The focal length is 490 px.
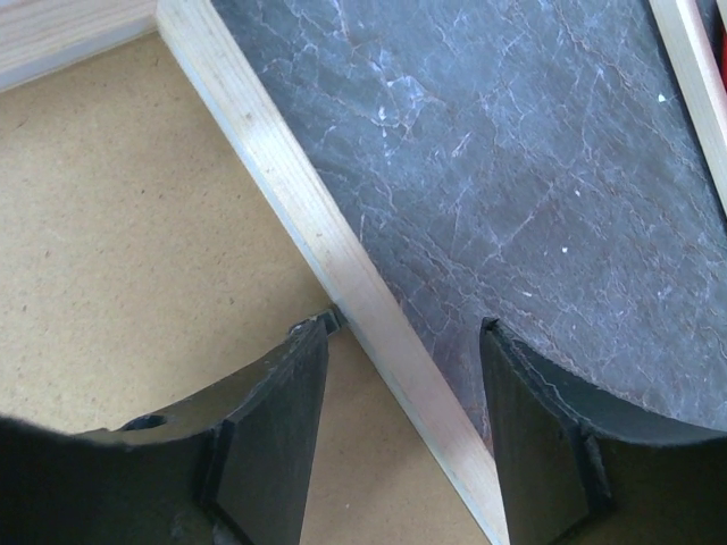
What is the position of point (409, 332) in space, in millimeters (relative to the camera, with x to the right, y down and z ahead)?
(15, 19, 157)

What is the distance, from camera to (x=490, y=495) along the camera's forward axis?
0.170 meters

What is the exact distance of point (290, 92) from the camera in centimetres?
16.4

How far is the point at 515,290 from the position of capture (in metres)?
0.195

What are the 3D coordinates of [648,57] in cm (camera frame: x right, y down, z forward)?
(13.5, -10.3, 22.1)

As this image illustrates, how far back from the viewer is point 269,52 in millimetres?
161

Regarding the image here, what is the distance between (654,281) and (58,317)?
0.777 feet

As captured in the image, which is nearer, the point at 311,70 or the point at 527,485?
the point at 527,485

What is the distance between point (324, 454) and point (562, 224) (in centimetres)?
13.4

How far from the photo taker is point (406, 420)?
170 mm

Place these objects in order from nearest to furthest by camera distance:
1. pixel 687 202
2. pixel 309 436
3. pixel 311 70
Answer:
pixel 309 436 < pixel 311 70 < pixel 687 202

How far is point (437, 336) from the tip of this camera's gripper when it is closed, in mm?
39

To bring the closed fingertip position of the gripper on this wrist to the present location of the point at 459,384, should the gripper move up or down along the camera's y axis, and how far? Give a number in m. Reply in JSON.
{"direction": "down", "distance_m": 0.026}

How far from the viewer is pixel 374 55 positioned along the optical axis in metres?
0.173

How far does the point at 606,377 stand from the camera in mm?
214

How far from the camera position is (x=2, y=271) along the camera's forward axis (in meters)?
0.130

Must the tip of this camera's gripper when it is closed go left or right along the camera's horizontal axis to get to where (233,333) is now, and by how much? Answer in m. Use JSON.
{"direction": "left", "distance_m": 0.050}

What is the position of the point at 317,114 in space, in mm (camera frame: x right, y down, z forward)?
(-15, -53, 167)

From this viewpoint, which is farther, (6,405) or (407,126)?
(407,126)

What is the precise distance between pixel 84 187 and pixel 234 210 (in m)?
0.038

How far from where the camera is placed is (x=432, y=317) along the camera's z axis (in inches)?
7.19

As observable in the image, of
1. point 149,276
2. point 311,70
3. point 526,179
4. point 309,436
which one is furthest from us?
point 526,179

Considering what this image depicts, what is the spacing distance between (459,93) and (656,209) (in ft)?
0.384

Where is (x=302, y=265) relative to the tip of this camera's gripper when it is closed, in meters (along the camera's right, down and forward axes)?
(-0.031, -0.020, 0.008)

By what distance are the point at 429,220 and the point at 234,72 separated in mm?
82

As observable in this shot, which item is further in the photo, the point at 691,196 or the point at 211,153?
the point at 691,196
